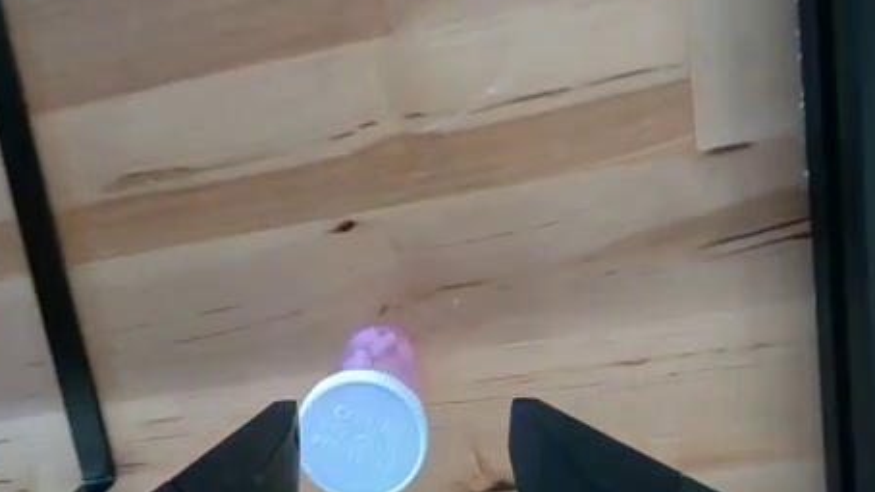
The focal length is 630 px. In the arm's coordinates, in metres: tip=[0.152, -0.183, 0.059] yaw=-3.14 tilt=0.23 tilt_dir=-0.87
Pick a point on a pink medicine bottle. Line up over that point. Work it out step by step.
Pink medicine bottle: pixel (365, 429)
Spot straight below the gripper: (420, 402)
Offset right in the image ≈ -0.011 m
Offset up in the image ≈ -0.006 m
Image right, in the arm's axes = (cos(yaw), sin(yaw)) = (cos(-3.14), sin(-3.14)) = (-1.000, -0.002)
Image up, in the arm's axes = (-sin(yaw), cos(yaw)) = (0.002, -1.000)
Move = offset right · image right + offset up · image up = -0.011 · (-1.000, -0.002) + (-0.006) · (0.002, -1.000) = (0.011, 0.006) m
Target = tip + move = (0.152, -0.183) + (0.011, 0.006) = (0.163, -0.177) m
Length of the move = √(0.011² + 0.006²) = 0.013 m
Already lined up (within 0.02 m)? 0.013 < 0.02, so yes
